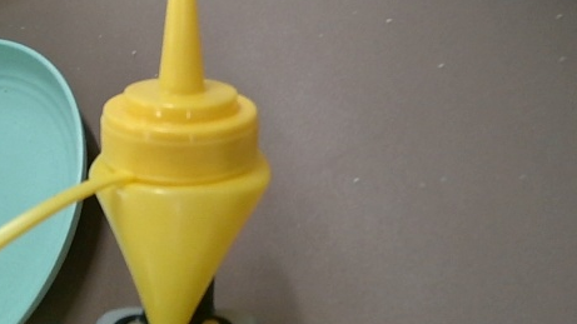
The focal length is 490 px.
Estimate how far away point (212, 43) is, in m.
0.278
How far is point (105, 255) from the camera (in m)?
0.236
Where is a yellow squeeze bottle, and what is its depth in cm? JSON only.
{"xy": [179, 131], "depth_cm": 10.7}
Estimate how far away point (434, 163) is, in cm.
21.5
